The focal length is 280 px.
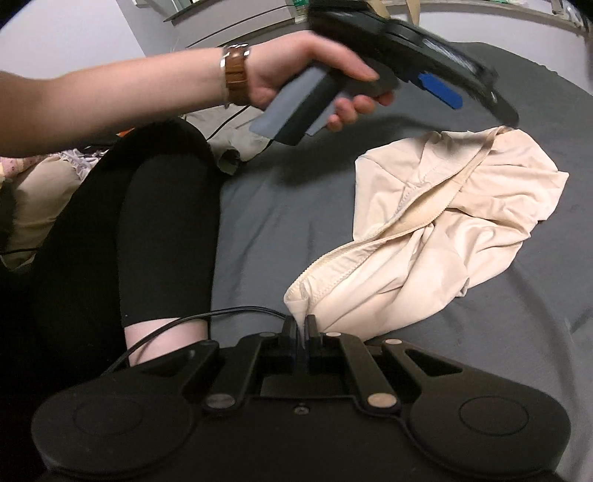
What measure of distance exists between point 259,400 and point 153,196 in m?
0.30

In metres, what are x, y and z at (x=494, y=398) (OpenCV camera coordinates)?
(0.048, 0.034, 0.050)

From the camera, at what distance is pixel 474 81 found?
0.447 feet

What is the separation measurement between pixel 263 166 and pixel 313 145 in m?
0.08

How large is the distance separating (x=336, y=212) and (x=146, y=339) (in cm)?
22.5

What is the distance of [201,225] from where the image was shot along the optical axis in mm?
305

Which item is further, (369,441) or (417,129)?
(417,129)

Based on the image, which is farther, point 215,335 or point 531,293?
point 215,335

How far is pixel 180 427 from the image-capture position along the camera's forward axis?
0.150 ft

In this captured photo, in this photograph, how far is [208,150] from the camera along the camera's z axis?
1.152 ft

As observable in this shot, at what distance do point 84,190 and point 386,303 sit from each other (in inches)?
14.39

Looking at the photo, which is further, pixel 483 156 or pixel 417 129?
pixel 417 129

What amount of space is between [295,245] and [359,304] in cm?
12.2

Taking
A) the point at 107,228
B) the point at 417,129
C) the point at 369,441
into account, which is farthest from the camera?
the point at 417,129

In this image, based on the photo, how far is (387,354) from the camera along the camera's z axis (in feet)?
0.26

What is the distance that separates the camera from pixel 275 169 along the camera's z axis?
363mm

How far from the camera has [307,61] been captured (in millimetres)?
181

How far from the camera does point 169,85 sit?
191mm

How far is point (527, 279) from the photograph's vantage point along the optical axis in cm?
17.0

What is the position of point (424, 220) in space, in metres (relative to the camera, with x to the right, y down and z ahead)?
(0.099, -0.032, 0.205)

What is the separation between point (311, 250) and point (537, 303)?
207 millimetres

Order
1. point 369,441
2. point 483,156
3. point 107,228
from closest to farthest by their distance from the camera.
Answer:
point 369,441 → point 483,156 → point 107,228

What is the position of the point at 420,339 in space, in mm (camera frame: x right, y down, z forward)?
(85, 56, 179)
